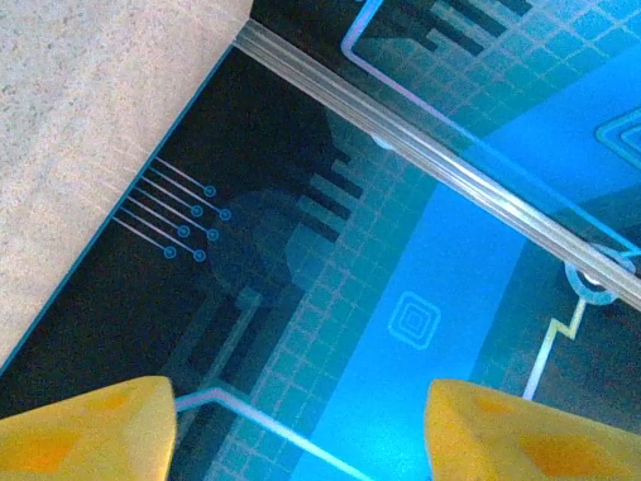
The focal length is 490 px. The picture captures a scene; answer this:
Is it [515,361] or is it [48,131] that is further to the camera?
[515,361]

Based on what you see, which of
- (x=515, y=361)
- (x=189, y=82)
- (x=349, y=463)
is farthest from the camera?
(x=515, y=361)

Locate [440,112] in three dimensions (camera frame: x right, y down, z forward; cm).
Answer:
(18.7, -20.1, 77.1)

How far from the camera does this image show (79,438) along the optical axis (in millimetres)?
69

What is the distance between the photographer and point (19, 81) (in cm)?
26.0

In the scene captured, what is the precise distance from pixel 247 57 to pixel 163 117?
0.257m

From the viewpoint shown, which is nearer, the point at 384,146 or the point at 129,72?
the point at 129,72

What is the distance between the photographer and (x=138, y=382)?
0.280ft

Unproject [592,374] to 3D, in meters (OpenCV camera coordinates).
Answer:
(0.470, 0.230, 0.883)

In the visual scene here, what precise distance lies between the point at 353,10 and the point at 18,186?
0.504 m

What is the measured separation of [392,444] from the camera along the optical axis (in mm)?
767

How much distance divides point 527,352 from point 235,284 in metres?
0.507

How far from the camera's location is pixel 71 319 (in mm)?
664

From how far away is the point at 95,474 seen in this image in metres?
0.060

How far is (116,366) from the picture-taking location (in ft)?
2.209

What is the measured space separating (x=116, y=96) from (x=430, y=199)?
0.577 m

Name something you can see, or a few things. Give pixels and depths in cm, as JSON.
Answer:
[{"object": "speckled beige table", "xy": [28, 109], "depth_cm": 28.7}, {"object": "blue-patterned enclosure wall", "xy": [419, 237], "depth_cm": 83.9}]

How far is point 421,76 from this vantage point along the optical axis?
722 millimetres
